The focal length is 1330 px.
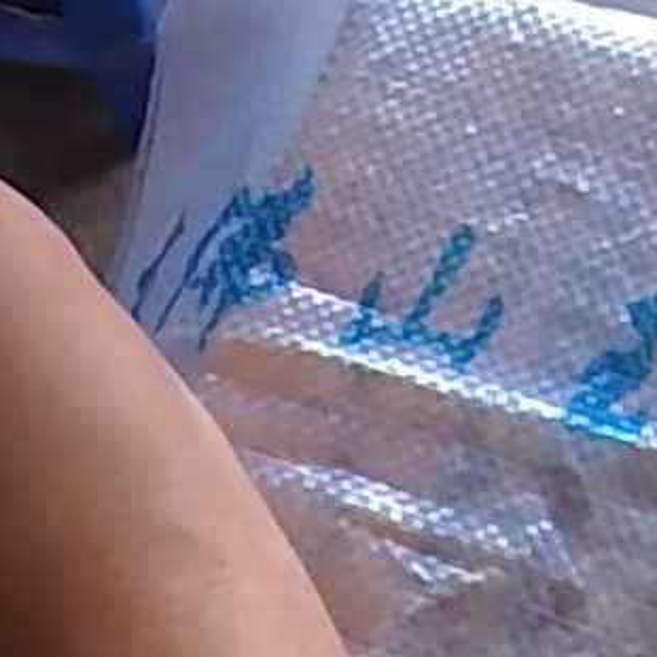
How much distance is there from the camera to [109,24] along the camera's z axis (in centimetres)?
112.7

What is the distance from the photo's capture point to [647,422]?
327 millimetres

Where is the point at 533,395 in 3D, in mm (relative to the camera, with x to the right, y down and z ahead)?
(51, 17, 333)

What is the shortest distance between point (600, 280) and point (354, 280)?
64 millimetres

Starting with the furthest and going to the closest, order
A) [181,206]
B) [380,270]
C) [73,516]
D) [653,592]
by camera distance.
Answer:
[181,206] > [380,270] > [653,592] > [73,516]

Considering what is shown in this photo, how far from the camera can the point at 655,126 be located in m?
0.362

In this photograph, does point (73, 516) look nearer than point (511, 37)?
Yes

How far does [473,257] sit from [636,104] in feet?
0.208

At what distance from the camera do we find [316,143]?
0.370m

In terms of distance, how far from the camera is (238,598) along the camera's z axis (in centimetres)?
25.0

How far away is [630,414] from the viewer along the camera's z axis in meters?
0.328

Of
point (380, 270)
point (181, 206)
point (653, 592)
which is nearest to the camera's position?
point (653, 592)

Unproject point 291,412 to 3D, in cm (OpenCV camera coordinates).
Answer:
(-0.9, 2.1, 33.7)

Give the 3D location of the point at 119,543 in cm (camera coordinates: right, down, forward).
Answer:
(-4.0, 4.1, 25.4)

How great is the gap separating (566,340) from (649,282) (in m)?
0.027

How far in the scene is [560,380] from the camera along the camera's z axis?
0.334 m

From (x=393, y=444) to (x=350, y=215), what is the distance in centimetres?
6.5

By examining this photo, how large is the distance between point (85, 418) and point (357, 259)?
0.360 feet

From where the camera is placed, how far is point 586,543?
12.44 inches

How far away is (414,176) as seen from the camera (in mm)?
362

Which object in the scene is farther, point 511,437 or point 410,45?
point 410,45

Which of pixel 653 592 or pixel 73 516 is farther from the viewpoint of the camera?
pixel 653 592
